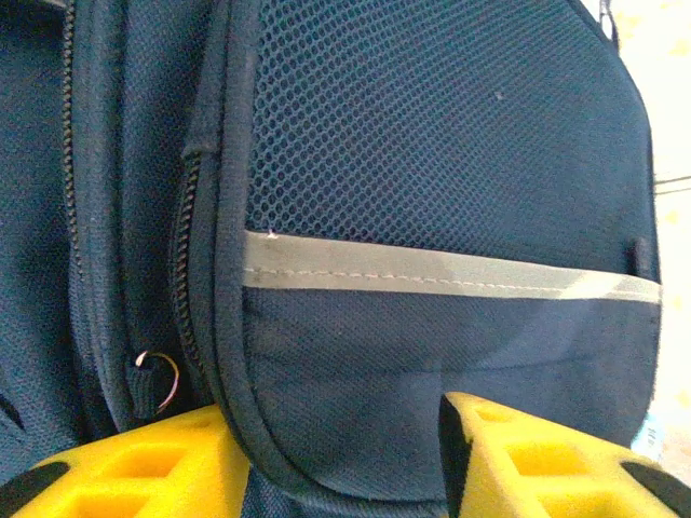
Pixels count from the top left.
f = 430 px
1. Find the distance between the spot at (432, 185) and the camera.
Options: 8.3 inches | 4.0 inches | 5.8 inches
4.0 inches
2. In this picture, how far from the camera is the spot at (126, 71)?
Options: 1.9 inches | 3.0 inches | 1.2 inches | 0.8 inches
3.0 inches
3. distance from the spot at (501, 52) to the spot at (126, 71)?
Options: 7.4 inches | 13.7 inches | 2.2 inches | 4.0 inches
4.0 inches
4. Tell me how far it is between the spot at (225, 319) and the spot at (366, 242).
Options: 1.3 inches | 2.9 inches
1.3 inches
